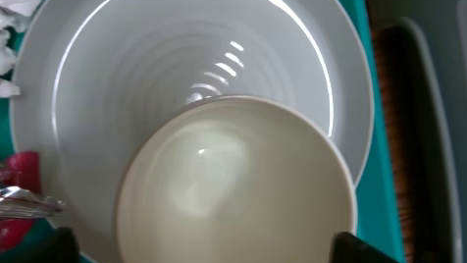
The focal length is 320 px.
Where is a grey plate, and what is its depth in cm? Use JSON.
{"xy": [166, 30], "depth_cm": 17.9}
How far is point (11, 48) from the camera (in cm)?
16.2
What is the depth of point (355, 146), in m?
0.178
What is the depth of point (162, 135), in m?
0.100
